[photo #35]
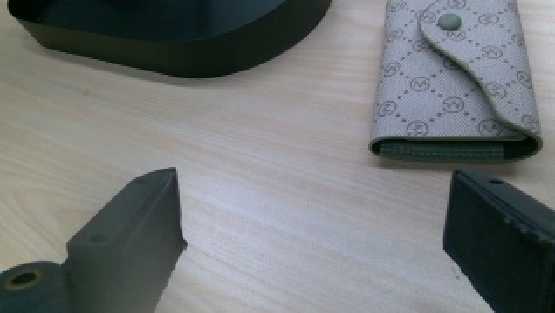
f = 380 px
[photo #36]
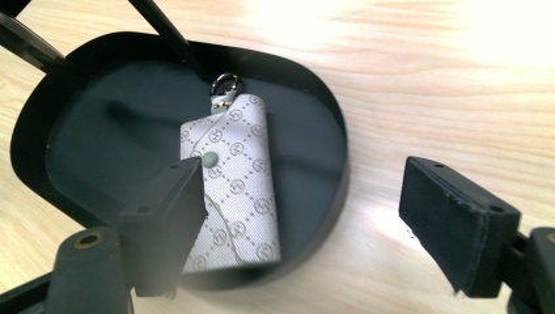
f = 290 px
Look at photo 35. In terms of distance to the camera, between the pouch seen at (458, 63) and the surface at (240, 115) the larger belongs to the surface at (240, 115).
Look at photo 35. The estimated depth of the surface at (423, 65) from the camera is 175 millimeters.
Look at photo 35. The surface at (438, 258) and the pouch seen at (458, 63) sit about 83 millimeters from each other.
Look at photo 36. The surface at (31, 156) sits 250 millimeters from the camera.
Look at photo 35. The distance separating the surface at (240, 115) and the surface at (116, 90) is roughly 101 millimeters.
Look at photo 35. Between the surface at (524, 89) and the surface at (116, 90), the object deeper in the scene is the surface at (116, 90).
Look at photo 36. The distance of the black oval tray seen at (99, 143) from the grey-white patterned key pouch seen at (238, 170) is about 160 millimeters.
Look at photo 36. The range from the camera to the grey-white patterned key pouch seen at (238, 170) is 165 millimeters.
